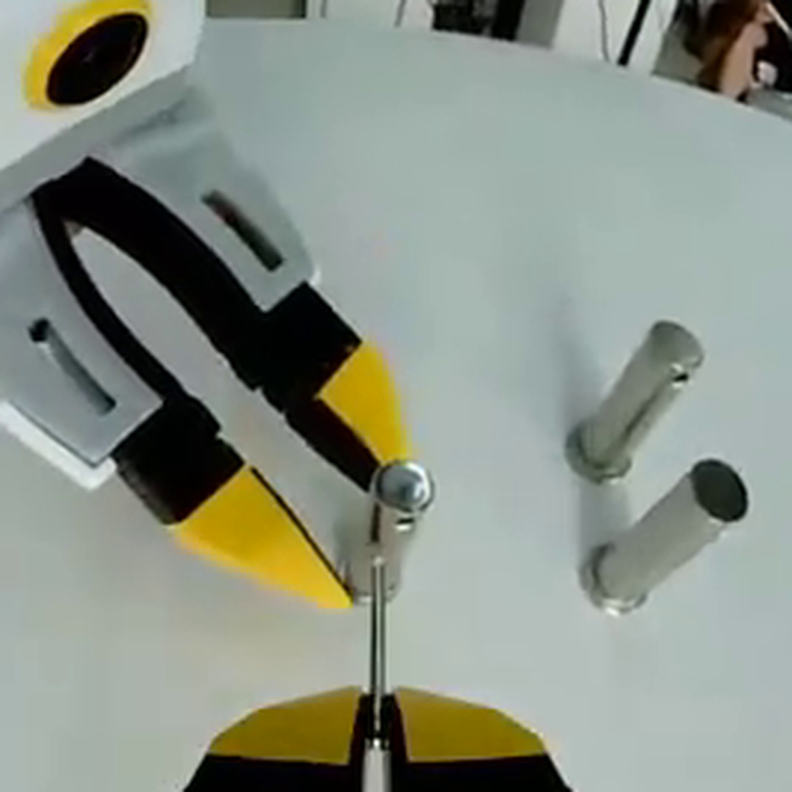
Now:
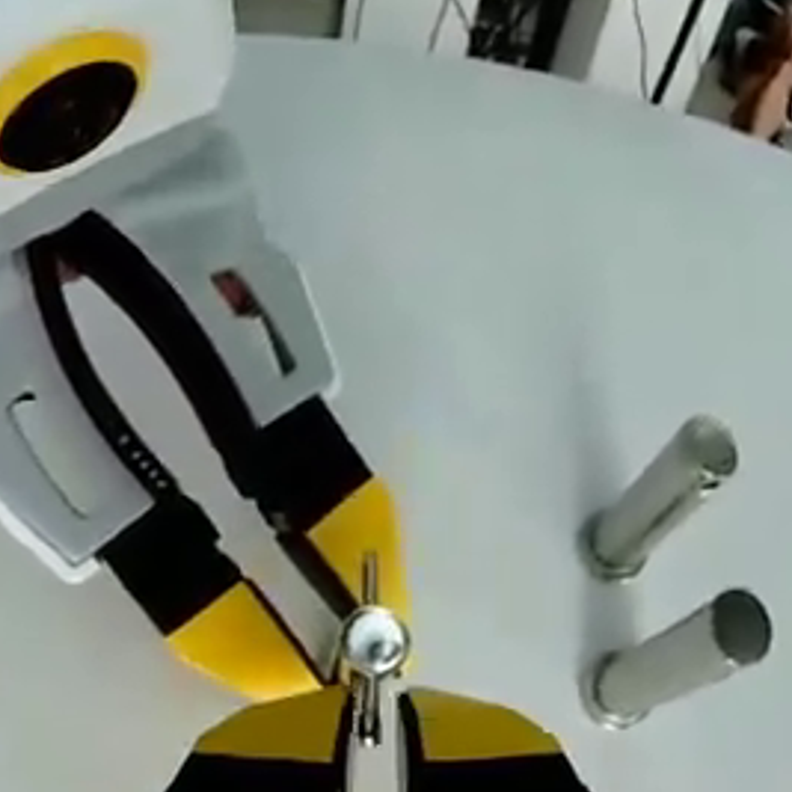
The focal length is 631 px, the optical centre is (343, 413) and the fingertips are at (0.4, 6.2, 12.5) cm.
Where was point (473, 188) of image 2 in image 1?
[450, 148]
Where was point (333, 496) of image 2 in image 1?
[332, 363]
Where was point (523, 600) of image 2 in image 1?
[522, 505]
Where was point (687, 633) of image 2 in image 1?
[671, 504]
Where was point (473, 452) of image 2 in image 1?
[466, 375]
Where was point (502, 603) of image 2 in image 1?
[503, 509]
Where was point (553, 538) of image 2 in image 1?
[544, 447]
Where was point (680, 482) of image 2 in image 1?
[653, 382]
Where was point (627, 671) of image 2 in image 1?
[622, 554]
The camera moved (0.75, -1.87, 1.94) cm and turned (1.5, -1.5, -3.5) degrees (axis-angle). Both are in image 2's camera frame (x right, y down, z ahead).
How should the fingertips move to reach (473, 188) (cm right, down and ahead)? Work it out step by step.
Match in image 1: (450, 148)
Lens distortion: too large to triangulate
Depth ~ 31.5 cm
Right of the camera ~ 6.8 cm
Down from the camera ~ -11.9 cm
From the fingertips = (right, down, depth) - fingertips = (6.8, -11.9, 31.5) - (0.4, 6.2, 12.5) = (6.4, -18.1, 19.0) cm
Between the fingers? no
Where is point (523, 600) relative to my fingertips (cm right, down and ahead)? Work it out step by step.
Match in image 1: (522, 505)
Lens distortion: too large to triangulate
Depth ~ 18.2 cm
Right of the camera ~ 5.5 cm
Down from the camera ~ 5.7 cm
From the fingertips = (right, down, depth) - fingertips = (5.5, 5.7, 18.2) - (0.4, 6.2, 12.5) = (5.1, -0.5, 5.7) cm
Between the fingers? no
